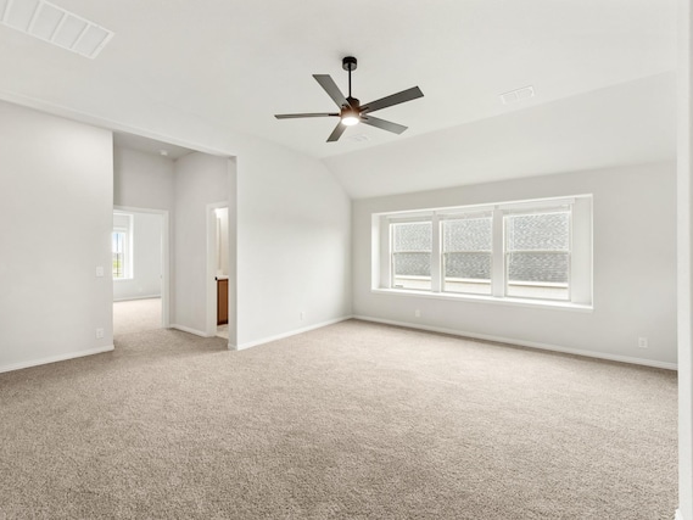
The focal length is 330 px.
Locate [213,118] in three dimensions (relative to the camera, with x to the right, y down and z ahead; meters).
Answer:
(-1.67, -1.78, 4.19)

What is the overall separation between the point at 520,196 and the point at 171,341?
19.0ft

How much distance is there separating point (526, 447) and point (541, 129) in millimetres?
3544

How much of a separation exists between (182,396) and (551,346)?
187 inches

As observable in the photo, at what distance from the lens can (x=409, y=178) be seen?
225 inches

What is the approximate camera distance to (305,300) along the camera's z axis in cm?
577

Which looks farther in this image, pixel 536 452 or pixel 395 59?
pixel 395 59

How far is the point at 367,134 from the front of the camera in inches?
188

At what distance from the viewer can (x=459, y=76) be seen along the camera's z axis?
10.3ft

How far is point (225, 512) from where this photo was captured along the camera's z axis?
177cm

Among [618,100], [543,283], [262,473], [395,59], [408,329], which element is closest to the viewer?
[262,473]

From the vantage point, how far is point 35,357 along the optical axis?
4.05m

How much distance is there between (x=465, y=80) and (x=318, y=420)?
11.2ft

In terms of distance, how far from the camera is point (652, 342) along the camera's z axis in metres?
4.03

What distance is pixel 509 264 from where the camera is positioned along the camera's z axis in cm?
536

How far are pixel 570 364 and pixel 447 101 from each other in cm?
349

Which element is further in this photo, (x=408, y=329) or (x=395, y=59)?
(x=408, y=329)

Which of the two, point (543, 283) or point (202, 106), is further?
point (543, 283)

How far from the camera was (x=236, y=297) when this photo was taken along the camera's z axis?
4660 mm

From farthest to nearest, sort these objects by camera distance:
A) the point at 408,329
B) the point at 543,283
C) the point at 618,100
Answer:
the point at 408,329
the point at 543,283
the point at 618,100

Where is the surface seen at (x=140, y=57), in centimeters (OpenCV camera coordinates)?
(-179, -176, 290)

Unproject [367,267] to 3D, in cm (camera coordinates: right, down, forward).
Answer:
(42, 15, 674)

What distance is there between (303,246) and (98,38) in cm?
369
